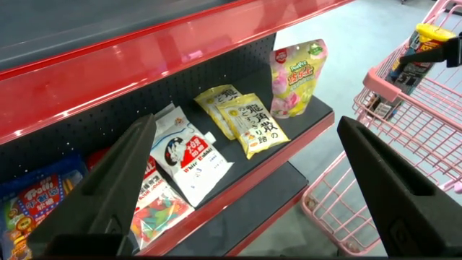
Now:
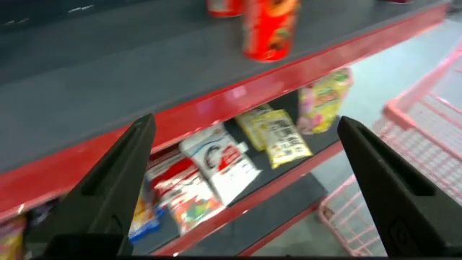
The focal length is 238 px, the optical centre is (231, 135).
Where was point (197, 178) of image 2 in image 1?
[155, 178]
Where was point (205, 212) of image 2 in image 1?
[168, 219]
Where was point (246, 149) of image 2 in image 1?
[214, 139]
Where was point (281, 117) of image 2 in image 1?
[252, 101]
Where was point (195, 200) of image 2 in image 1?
[157, 204]
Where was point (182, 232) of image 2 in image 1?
[142, 245]
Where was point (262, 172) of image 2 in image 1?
[234, 164]
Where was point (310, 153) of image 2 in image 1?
[287, 138]
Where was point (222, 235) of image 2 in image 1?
[199, 241]
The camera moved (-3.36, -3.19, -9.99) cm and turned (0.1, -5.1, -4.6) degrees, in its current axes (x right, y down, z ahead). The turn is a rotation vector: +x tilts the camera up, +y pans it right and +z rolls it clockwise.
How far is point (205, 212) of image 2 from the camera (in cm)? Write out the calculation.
In image 1: (168, 219)
Lens distortion: small
Without the rotation = (168, 219) rotated by (-0.1, 5.1, 4.6) degrees = (184, 213)
Shift in x = 184 - 205 = -21 px
Pixels from centre = 184 - 231 = -47 px
Depth = (focal length × move right - pixels from centre × move ahead) / shift = (238 × (-3.36) - (-47) × (-9.99)) / (-21) = (-799.68 - 469.53) / (-21) = -1269.21 / (-21) = 60.4 cm
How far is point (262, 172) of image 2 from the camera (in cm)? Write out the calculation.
In image 1: (234, 164)
Lens distortion: small
Without the rotation = (234, 164) rotated by (-0.1, 5.1, 4.6) degrees = (253, 166)
Shift in x = 253 - 262 = -9 px, too small to triangulate
Estimated depth ≈ 69.4 cm
